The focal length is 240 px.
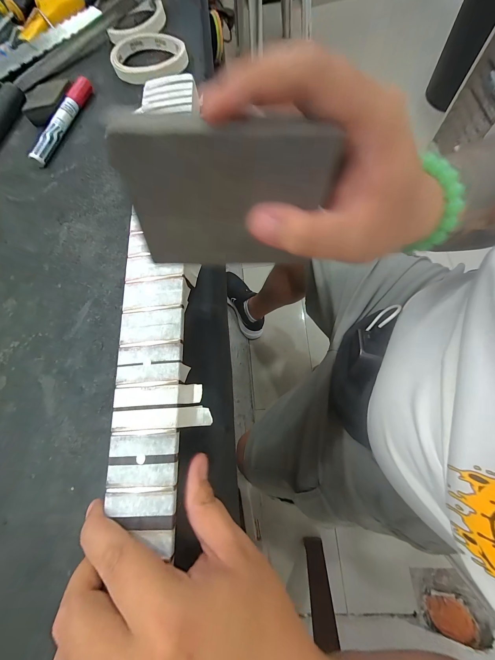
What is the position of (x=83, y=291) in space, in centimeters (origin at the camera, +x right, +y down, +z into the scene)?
(-15.7, -3.7, 23.1)

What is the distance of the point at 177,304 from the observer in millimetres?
181

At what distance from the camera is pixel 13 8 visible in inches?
15.27

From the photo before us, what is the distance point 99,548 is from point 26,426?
0.429ft

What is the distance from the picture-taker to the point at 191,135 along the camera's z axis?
0.10 meters

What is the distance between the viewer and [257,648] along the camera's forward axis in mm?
112

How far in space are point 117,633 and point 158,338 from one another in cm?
14.7

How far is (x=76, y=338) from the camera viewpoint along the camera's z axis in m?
0.22

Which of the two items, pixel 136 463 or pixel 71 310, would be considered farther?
pixel 71 310

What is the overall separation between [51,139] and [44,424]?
32.1cm

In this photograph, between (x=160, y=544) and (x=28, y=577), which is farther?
(x=28, y=577)

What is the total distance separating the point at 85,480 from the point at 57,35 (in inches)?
23.43

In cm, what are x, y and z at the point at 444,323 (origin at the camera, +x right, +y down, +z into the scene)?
(19.2, -0.7, 23.6)

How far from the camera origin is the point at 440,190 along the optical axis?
0.16 m

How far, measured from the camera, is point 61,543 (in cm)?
16.8

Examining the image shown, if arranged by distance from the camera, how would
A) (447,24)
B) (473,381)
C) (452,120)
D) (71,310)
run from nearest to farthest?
(473,381) → (71,310) → (452,120) → (447,24)

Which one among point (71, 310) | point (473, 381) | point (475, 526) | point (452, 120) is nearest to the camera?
point (475, 526)

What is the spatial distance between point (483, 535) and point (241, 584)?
0.16 m

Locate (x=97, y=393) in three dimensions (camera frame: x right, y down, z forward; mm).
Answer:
(-124, 52, 200)

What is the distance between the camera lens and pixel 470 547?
0.16 meters

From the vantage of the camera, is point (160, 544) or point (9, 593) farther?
point (9, 593)

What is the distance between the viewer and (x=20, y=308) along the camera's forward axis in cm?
23.3

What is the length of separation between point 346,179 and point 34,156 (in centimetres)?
35.4
